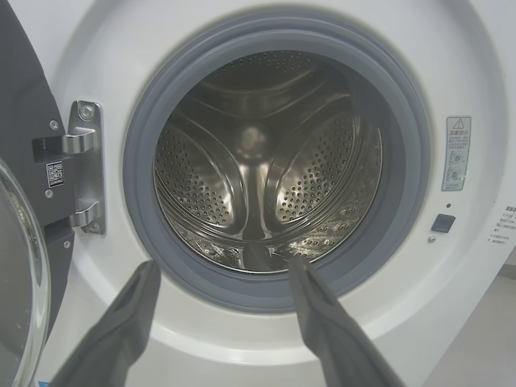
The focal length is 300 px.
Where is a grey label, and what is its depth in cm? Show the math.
Pixel: (459, 122)
Endpoints: (454, 190), (459, 117)
Size in the image = √((459 − 454)² + (190 − 117)²) = 73 px
True size ≈ 7.9 cm
Depth = focal length × true size ÷ size in the image = 300 × 7.9 ÷ 73 = 32.5 cm
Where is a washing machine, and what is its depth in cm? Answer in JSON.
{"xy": [345, 133], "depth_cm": 63.1}
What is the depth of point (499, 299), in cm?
113.6
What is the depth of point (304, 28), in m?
0.258
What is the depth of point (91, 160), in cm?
29.7
